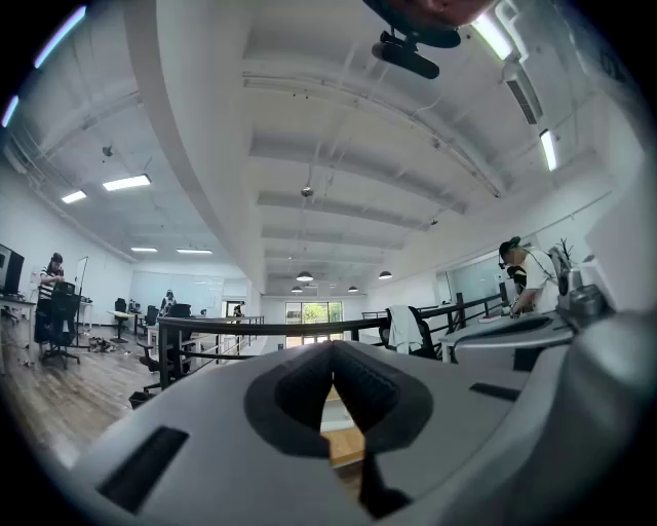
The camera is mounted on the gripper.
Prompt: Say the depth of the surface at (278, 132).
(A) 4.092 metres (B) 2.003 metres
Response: B

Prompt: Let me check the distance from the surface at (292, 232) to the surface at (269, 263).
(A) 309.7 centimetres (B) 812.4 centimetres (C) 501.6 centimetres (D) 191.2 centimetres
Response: D

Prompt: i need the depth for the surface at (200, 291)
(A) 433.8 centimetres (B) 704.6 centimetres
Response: A

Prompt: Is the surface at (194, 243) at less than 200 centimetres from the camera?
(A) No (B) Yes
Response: A

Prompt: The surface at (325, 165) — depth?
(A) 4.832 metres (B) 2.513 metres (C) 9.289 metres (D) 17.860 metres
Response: B

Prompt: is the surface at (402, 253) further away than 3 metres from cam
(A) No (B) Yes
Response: B

